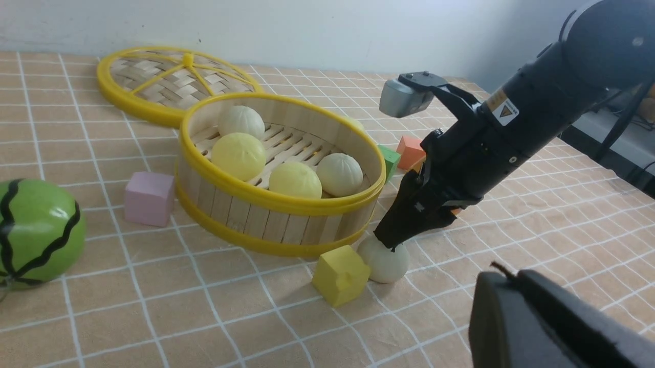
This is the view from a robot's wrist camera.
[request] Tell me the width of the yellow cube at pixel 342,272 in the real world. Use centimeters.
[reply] 4.7 centimeters
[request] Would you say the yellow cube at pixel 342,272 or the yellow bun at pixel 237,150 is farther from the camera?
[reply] the yellow bun
